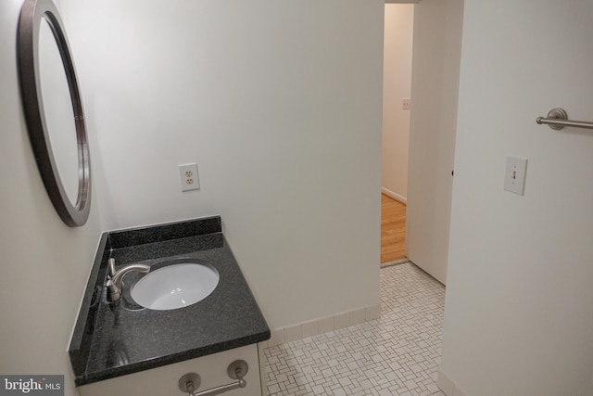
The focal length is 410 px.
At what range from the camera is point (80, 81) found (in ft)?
5.65

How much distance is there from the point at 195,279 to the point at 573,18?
1.58 metres

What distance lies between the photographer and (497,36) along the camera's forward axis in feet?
4.78

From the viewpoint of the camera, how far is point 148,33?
1782 millimetres

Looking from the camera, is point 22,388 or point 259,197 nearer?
point 22,388

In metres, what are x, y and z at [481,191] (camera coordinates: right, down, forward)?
(0.72, -0.03, 1.62)

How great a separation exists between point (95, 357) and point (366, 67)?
71.1 inches

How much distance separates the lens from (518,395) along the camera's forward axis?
62.2 inches

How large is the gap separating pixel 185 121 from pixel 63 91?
2.14 feet

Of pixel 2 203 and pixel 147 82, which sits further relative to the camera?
pixel 147 82

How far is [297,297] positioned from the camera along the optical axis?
243 centimetres

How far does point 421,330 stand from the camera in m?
2.51

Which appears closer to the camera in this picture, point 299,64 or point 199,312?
point 199,312

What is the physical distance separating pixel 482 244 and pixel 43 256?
4.88ft

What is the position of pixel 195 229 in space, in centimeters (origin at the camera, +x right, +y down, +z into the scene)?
(-49, 15, 201)

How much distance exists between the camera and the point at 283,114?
211 centimetres

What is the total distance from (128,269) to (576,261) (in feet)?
4.65

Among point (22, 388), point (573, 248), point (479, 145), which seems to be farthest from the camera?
point (479, 145)

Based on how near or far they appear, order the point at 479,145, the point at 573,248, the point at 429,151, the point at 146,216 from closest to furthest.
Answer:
the point at 573,248 < the point at 479,145 < the point at 146,216 < the point at 429,151

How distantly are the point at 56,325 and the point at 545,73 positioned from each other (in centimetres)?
153

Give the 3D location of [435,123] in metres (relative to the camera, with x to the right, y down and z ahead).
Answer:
(0.95, -0.51, 2.85)

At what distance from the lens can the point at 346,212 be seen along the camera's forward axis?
240cm

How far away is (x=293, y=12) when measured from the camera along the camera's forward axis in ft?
6.57
